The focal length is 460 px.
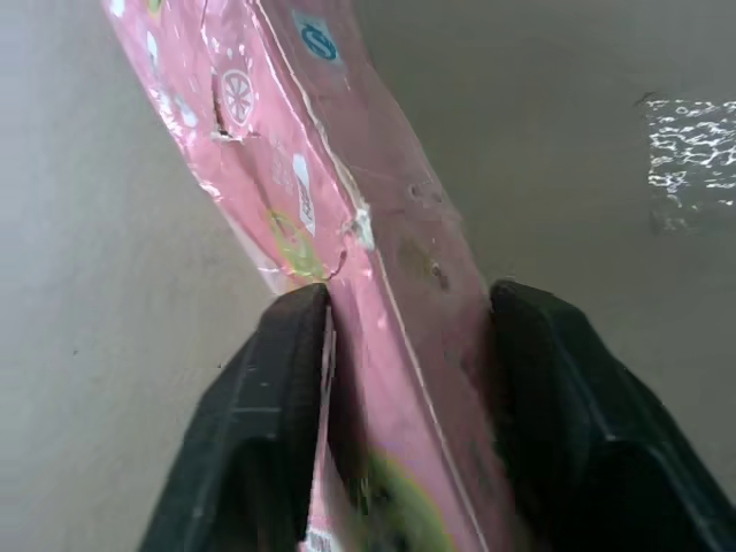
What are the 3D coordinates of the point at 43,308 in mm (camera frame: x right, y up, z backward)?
(-97, -9, -133)

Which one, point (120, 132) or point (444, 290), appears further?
point (120, 132)

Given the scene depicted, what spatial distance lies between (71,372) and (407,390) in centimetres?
10.7

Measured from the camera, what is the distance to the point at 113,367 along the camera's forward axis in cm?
12.5

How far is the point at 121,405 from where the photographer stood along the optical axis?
0.397ft

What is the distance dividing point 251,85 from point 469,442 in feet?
0.256

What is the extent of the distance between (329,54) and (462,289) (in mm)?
55

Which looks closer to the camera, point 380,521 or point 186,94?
point 380,521

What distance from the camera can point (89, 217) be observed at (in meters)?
0.142

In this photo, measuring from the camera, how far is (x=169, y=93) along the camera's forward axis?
0.138m

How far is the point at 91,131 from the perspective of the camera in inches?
5.95

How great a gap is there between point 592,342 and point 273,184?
0.070 meters

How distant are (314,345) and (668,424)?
5.1 centimetres

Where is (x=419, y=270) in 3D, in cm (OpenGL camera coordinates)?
(0.9, 0.1, -7.6)

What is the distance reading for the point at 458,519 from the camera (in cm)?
6.1

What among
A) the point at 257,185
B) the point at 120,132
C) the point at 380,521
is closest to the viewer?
the point at 380,521

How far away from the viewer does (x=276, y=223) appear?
0.107 meters

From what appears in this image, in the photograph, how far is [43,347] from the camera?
5.04 inches

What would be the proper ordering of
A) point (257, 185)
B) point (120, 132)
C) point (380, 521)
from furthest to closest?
point (120, 132), point (257, 185), point (380, 521)

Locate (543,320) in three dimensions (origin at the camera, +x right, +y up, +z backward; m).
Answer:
(0.027, -0.007, -0.071)

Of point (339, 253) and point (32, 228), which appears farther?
point (32, 228)

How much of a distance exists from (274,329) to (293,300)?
0.010 m

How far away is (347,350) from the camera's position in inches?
3.09
